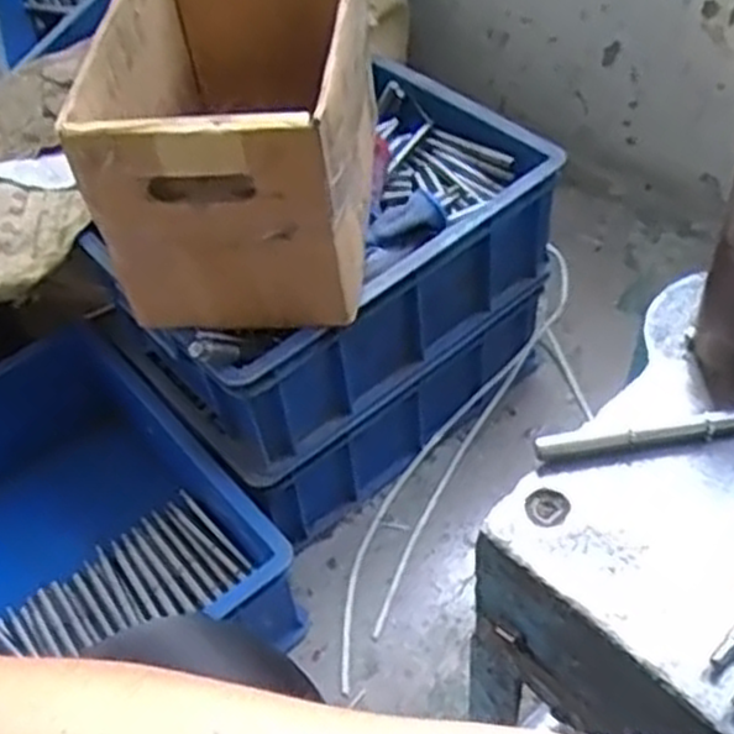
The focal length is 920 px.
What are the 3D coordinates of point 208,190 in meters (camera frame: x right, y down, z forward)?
(-0.113, -0.126, 0.659)

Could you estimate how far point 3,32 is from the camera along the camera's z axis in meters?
1.193

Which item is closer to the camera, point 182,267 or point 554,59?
point 182,267

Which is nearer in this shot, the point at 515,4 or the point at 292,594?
the point at 292,594

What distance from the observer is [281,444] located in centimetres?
82.0

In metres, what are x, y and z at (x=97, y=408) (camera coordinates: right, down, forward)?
(-0.292, 0.045, 0.998)

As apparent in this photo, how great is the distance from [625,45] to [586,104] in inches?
4.18

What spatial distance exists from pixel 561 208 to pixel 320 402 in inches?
22.94

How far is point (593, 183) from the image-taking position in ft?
4.254

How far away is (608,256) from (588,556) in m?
0.783

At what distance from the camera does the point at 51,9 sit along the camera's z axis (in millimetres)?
1288

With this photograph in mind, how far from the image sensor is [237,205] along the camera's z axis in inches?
26.15

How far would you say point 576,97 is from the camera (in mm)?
1264

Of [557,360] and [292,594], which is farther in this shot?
[557,360]

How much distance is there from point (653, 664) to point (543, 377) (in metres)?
0.668

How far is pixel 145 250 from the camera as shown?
0.708 metres

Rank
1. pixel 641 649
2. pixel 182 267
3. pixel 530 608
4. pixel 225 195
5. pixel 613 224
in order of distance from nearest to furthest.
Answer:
pixel 641 649 < pixel 530 608 < pixel 225 195 < pixel 182 267 < pixel 613 224

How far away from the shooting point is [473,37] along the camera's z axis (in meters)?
1.329

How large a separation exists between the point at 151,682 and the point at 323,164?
41.7 cm

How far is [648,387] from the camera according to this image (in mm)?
499

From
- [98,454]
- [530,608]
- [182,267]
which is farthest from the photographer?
[98,454]

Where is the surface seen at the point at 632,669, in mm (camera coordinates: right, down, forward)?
(117, 134, 407)

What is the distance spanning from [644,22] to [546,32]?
0.477 ft
